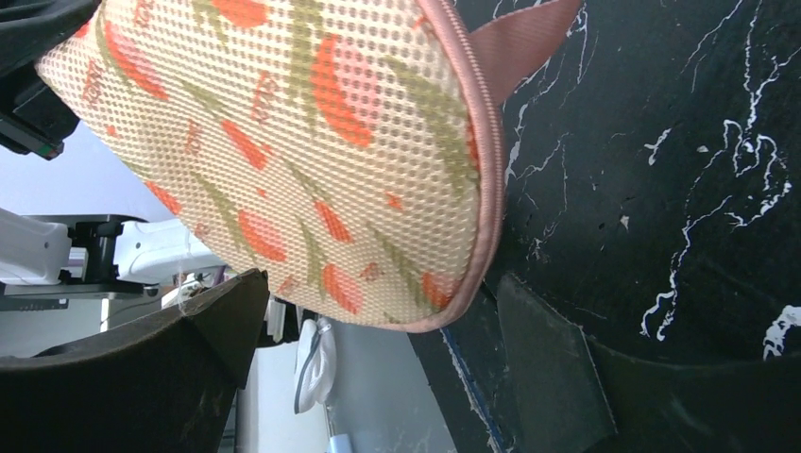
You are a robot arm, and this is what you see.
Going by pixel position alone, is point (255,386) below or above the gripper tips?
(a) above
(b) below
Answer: (b)
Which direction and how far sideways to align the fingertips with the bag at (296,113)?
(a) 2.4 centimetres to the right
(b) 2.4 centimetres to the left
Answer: (b)
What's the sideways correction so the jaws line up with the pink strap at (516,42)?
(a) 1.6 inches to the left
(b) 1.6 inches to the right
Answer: (b)
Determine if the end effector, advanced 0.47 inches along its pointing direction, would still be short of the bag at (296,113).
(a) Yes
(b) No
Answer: (a)
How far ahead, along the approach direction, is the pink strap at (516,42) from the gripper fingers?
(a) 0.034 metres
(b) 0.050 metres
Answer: (a)
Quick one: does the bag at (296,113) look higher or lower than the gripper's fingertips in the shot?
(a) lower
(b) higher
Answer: (b)
